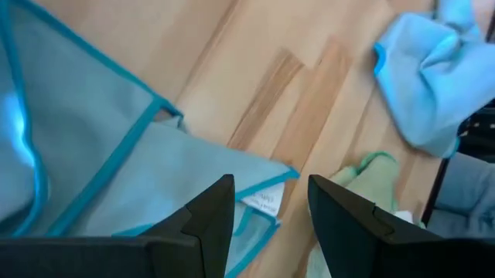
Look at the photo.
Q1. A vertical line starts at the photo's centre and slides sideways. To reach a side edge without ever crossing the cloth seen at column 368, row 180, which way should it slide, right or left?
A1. left

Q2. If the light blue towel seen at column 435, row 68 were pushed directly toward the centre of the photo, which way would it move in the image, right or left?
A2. left

